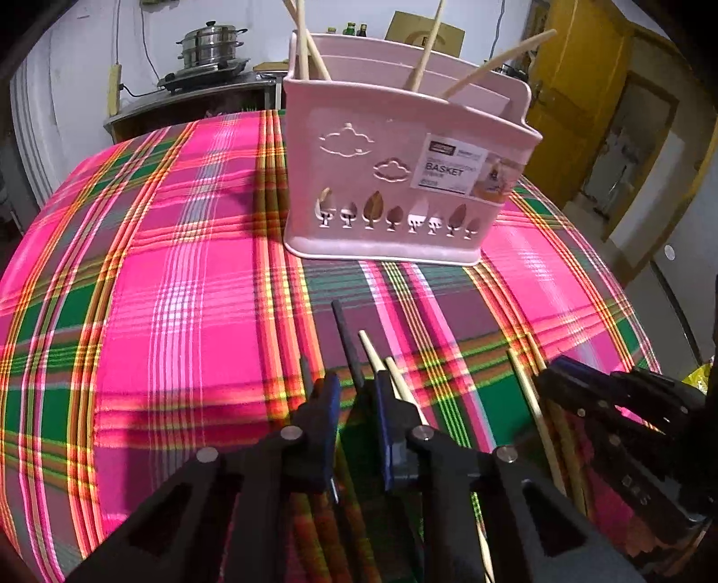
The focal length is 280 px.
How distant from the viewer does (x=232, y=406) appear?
114 mm

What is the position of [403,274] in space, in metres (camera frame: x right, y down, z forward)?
(0.031, -0.022, 0.176)

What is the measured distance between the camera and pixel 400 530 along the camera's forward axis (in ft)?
0.298

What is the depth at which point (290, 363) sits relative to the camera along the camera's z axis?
0.131 m

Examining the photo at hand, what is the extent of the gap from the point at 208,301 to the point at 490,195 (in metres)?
0.180

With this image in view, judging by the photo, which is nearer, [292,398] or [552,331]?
[292,398]

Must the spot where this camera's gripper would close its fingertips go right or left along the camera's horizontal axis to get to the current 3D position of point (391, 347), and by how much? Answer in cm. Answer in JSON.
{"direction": "right", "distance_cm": 2.0}

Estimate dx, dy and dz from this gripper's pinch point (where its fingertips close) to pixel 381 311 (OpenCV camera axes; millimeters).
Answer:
(15, -33, 25)

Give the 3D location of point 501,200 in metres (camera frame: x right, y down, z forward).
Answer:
(0.094, -0.069, 0.149)

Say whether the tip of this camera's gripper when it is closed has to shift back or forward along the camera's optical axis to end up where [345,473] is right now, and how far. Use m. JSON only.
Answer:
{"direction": "back", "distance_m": 0.026}

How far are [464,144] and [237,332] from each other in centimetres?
15.5

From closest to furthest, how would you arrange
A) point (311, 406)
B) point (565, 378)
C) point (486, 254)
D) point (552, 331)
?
point (311, 406) → point (565, 378) → point (552, 331) → point (486, 254)

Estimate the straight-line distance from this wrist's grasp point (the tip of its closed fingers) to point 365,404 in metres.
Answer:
0.013

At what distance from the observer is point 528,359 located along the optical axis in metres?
0.150

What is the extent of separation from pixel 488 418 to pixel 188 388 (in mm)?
155

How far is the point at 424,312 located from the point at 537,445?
0.107m

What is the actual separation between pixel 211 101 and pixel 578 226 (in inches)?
117.62

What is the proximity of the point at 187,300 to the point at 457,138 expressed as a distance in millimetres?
174

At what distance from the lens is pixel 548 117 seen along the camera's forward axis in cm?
91.6

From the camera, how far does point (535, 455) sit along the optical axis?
0.114 m

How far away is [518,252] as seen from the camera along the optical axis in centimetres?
21.4

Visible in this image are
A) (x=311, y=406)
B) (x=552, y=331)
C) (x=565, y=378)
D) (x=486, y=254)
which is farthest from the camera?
(x=486, y=254)

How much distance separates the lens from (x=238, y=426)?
0.109 metres

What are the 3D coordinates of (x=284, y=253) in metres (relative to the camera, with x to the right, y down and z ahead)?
(-0.046, -0.036, 0.173)

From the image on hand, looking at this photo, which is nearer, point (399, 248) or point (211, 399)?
point (211, 399)

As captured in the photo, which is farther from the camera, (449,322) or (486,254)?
(486,254)

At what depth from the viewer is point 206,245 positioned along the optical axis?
16.8cm
